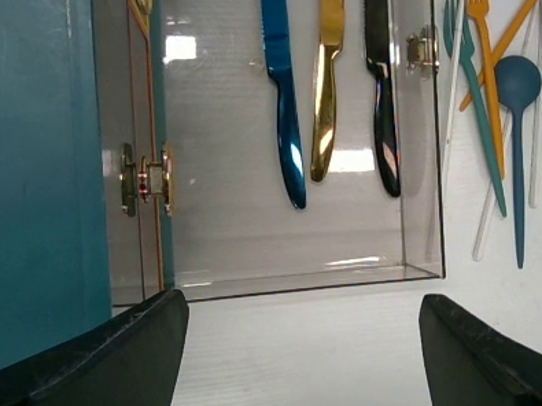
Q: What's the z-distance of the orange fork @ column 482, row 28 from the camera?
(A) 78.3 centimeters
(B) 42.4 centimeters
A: (B)
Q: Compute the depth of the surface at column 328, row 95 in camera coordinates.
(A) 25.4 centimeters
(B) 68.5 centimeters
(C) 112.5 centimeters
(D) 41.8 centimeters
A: (D)
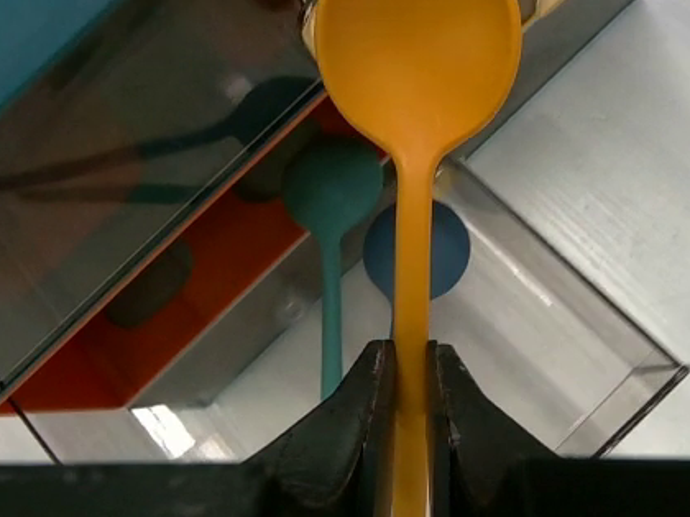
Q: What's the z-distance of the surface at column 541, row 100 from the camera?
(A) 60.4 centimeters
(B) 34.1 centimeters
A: (B)
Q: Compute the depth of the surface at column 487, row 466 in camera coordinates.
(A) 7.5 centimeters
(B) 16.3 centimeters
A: (A)
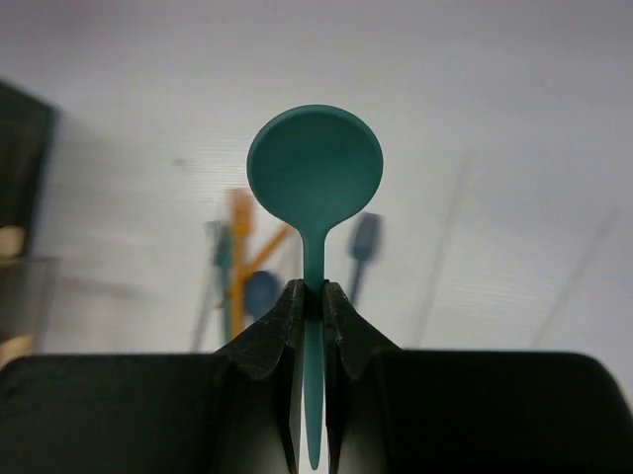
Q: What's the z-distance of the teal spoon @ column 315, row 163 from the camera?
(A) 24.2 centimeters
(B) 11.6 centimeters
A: (B)
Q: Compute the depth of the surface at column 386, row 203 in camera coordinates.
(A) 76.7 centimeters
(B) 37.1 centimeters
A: (B)
